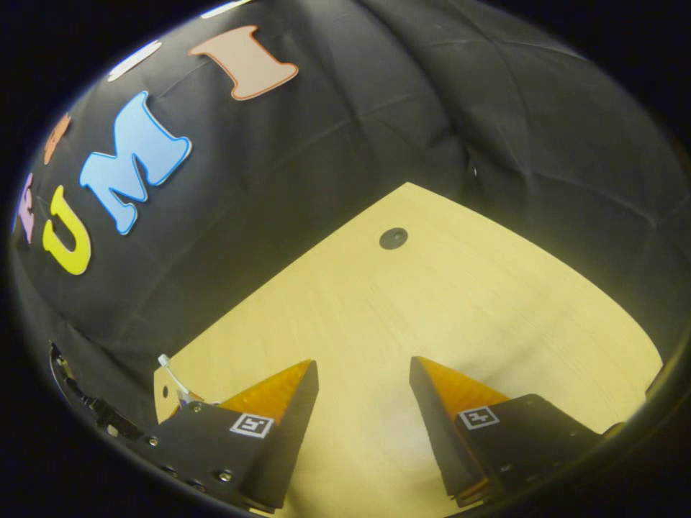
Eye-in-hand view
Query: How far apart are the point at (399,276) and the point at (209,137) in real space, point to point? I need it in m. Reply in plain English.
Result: Roughly 0.500 metres in a straight line.
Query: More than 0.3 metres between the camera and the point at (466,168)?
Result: yes
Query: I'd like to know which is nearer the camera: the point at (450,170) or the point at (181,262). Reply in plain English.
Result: The point at (181,262).
